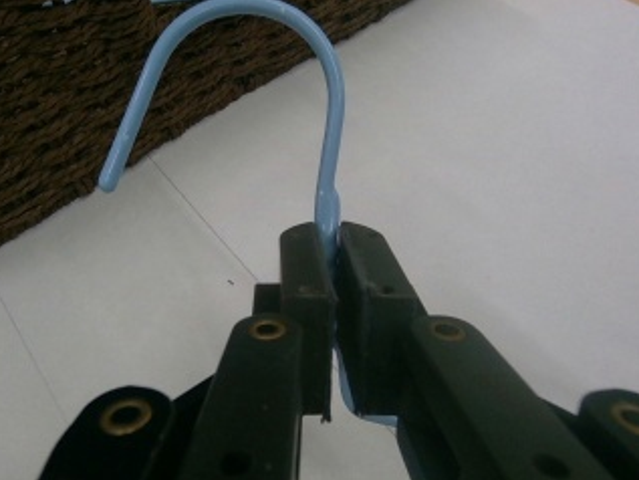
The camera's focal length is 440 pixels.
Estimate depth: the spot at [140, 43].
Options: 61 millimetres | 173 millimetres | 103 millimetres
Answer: 173 millimetres
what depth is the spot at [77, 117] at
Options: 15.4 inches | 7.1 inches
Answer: 7.1 inches
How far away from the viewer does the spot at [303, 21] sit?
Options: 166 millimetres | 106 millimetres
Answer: 106 millimetres
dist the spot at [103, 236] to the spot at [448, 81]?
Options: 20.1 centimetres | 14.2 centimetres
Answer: 20.1 centimetres
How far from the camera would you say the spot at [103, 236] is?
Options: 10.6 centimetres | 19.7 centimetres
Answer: 19.7 centimetres
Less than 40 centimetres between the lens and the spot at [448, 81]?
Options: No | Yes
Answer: Yes
